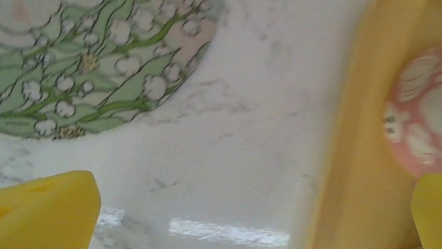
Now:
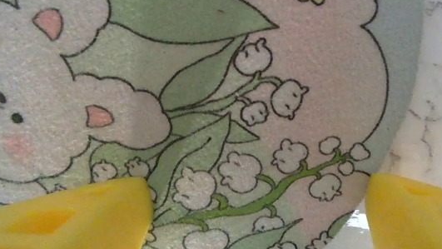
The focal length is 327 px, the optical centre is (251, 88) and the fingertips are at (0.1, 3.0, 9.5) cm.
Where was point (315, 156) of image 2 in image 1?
[181, 8]
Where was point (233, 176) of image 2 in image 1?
[139, 22]
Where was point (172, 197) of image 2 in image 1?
[108, 37]
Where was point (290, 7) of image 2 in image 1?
out of view
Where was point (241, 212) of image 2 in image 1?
[146, 44]
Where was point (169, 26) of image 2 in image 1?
out of view
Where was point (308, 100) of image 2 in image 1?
out of view
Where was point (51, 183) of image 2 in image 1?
[38, 32]
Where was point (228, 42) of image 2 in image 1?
out of view
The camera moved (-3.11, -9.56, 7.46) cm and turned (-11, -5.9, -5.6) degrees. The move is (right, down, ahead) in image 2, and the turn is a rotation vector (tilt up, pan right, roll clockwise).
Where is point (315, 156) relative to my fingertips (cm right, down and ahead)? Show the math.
Same point in image 1: (181, 8)
Lens distortion: small
Corrected for the turn = (181, 8) rotated by (11, 5.9, 5.6) degrees = (224, -66)
Parallax in y = -66 - 156 = -222 px
Pixels from centre = -66 - 88 = -154 px
Depth = (focal length * move down - pixels from centre * move ahead) / parallax = (327 * (-9.56) - (-154) * 7.46) / (-222) = (-3126.12 - (-1148.84)) / (-222) = -1977.28 / (-222) = 8.9 cm
Right of the camera = (x - centre x) * depth / focal length = (315 - 251) * 8.9 / 327 = 1.7 cm
Down from the camera = (y - centre y) * depth / focal length = (156 - 88) * 8.9 / 327 = 1.9 cm
From the fingertips = (right, down, depth) - fingertips = (1.7, 1.9, 8.9) - (0.1, 3.0, 9.5) = (1.6, -1.1, -0.6) cm
If I closed now, would that point be between the fingertips? maybe
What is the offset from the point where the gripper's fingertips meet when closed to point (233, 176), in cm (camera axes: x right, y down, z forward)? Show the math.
Same point in image 1: (139, 22)
Lens distortion: small
Corrected for the turn = (139, 22) rotated by (11, 5.9, 5.6) degrees = (180, -53)
Parallax in y = -53 - 176 = -229 px
Pixels from centre = -53 - 88 = -141 px
Depth = (focal length * move down - pixels from centre * move ahead) / parallax = (327 * (-9.56) - (-141) * 7.46) / (-229) = (-3126.12 - (-1051.86)) / (-229) = -2074.26 / (-229) = 9.1 cm
Right of the camera = (x - centre x) * depth / focal length = (233 - 251) * 9.1 / 327 = -0.5 cm
Down from the camera = (y - centre y) * depth / focal length = (176 - 88) * 9.1 / 327 = 2.4 cm
From the fingertips = (right, down, depth) - fingertips = (-0.5, 2.4, 9.1) - (0.1, 3.0, 9.5) = (-0.6, -0.6, -0.4) cm
If I closed now, would that point be between the fingertips? yes
